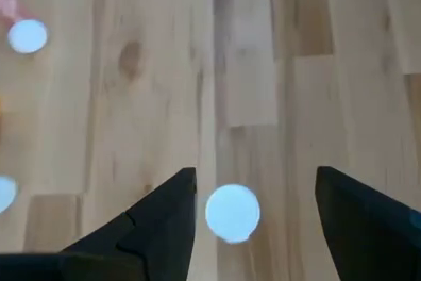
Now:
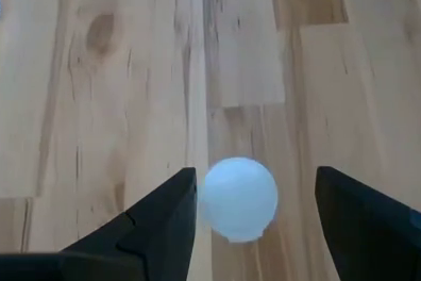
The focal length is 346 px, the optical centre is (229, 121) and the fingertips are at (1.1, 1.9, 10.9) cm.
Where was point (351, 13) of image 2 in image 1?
[338, 46]
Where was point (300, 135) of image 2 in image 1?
[288, 152]
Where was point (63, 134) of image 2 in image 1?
[102, 144]
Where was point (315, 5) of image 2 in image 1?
[307, 38]
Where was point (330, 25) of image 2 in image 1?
[318, 56]
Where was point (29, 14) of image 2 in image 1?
[70, 40]
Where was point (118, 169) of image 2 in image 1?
[146, 173]
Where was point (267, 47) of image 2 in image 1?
[265, 75]
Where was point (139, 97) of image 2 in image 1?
[162, 115]
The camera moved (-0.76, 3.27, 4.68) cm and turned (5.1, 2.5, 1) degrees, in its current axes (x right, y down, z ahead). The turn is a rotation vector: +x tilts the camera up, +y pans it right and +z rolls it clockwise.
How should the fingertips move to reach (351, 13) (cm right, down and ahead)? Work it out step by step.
Same point in image 1: (338, 46)
Lens distortion: small
Corrected for the turn = (338, 46) rotated by (-5.1, -2.5, -1) degrees = (319, 77)
Disparity in y = 77 - 13 = 64 px
Pixels from centre = 77 - 121 = -44 px
Depth = (focal length * move down - pixels from centre * move ahead) / disparity = (346 * 3.27 - (-44) * 4.68) / 64 = (1131.42 - (-205.92)) / 64 = 1337.34 / 64 = 20.9 cm
Right of the camera = (x - centre x) * depth / focal length = (351 - 229) * 20.9 / 346 = 7.4 cm
Down from the camera = (y - centre y) * depth / focal length = (13 - 121) * 20.9 / 346 = -6.5 cm
From the fingertips = (right, down, depth) - fingertips = (7.4, -6.5, 20.9) - (1.1, 1.9, 10.9) = (6.3, -8.4, 10.0) cm
If I closed now, would that point be between the fingertips? no
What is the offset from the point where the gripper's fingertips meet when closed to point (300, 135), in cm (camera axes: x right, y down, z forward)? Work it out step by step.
Same point in image 1: (288, 152)
Lens distortion: small
Corrected for the turn = (288, 152) rotated by (-5.1, -2.5, -1) degrees = (274, 182)
Disparity in y = 182 - 135 = 47 px
Pixels from centre = 182 - 121 = 61 px
Depth = (focal length * move down - pixels from centre * move ahead) / disparity = (346 * 3.27 - 61 * 4.68) / 47 = (1131.42 - 285.48) / 47 = 845.94 / 47 = 18.0 cm
Right of the camera = (x - centre x) * depth / focal length = (300 - 229) * 18.0 / 346 = 3.7 cm
Down from the camera = (y - centre y) * depth / focal length = (135 - 121) * 18.0 / 346 = 0.7 cm
From the fingertips = (right, down, depth) - fingertips = (3.7, 0.7, 18.0) - (1.1, 1.9, 10.9) = (2.6, -1.2, 7.1) cm
If I closed now, would that point be between the fingertips? no
